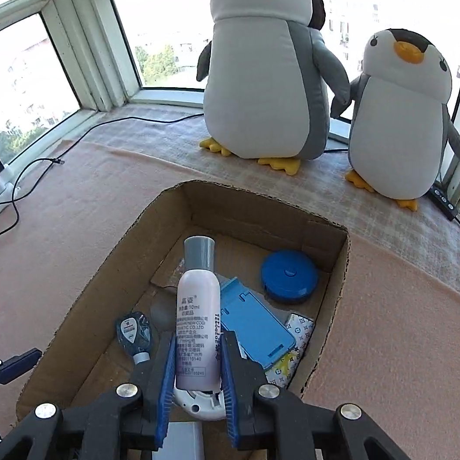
From this vantage point, how far off is the cardboard box? Use cm. -> It's roughly 21.0 cm from the lens.
Determine whether the small bottle located at 199,288 is narrower than 3.7 cm. Yes or no? -> Yes
What's nearer the camera in this picture, the blue disc or the grey cap? -> Should be the grey cap.
